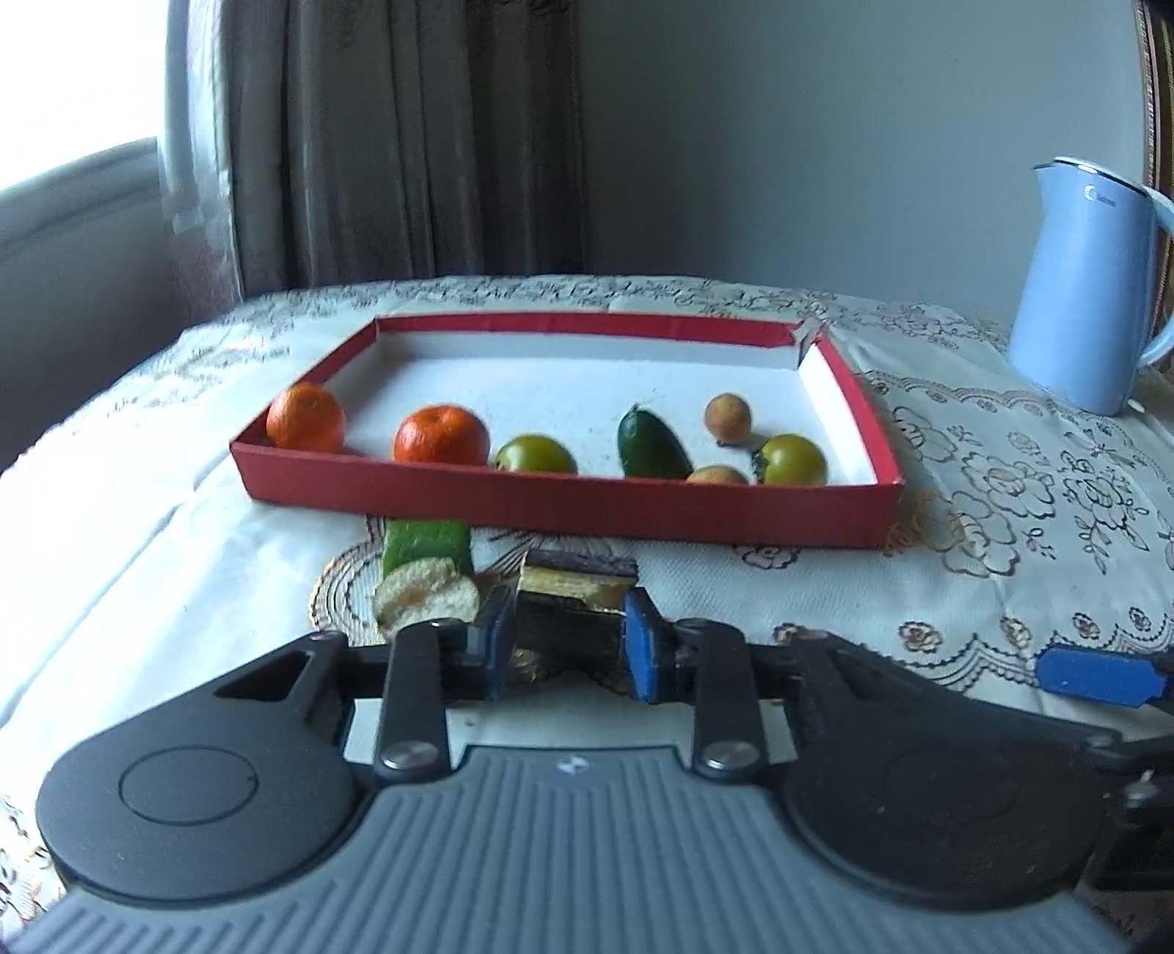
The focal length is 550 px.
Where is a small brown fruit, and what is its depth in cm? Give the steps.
Pixel: (727, 415)
Endpoints: (727, 393), (727, 445)
Size in pixels = 445 - 393 = 52 px
Actual size ≈ 2.7 cm
Distance from the camera = focal length * actual size / size in pixels = 550 * 2.7 / 52 = 28.6 cm
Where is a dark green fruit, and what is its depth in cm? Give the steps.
Pixel: (650, 448)
Endpoints: (617, 443), (680, 443)
Size in pixels = 680 - 617 = 63 px
Actual size ≈ 2.7 cm
Distance from the camera = focal length * actual size / size in pixels = 550 * 2.7 / 63 = 23.6 cm
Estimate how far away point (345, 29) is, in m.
0.578
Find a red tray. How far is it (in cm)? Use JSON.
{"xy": [564, 376], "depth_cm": 35.7}
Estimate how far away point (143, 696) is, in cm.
14.7
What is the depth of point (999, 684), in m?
0.147
